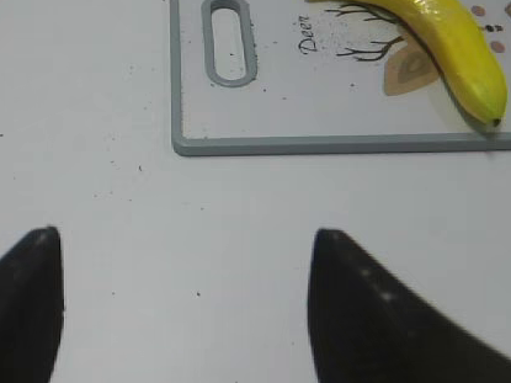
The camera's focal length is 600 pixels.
<question>In this wrist-cam shot, is the banana located at (430, 35) right of the fingers?</question>
<answer>Yes</answer>
<question>How far from the camera would you say the banana located at (430, 35) is?</question>
<answer>Roughly 457 millimetres</answer>
